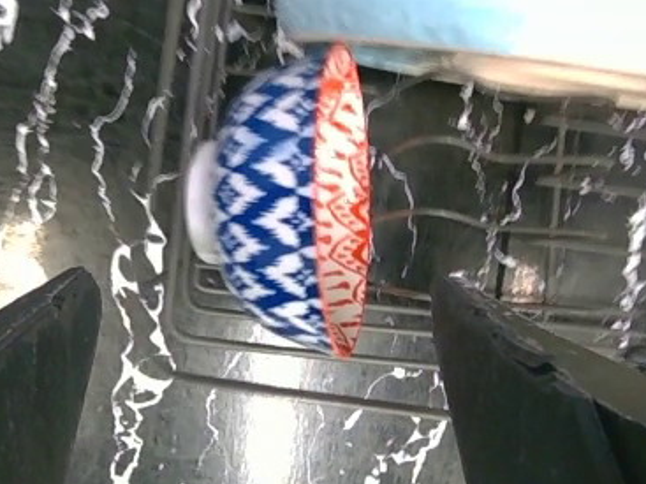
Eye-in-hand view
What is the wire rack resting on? The wire rack is resting on a dark surface with white marble-like veins.
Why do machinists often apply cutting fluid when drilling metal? Cutting fluid cools and lubricates the drill bit, which reduces wear and helps it cut cleanly.
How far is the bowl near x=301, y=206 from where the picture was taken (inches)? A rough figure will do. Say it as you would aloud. Eight inches
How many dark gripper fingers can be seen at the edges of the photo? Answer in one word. Two
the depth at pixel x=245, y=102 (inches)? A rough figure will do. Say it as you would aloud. Nine inches
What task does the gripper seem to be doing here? It seems to be placing a piece of crockery in a wire rack or picking it up from there.
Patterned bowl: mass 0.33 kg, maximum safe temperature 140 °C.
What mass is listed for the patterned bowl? 0.33 kg
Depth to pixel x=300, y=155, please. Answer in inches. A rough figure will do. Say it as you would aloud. Eight inches
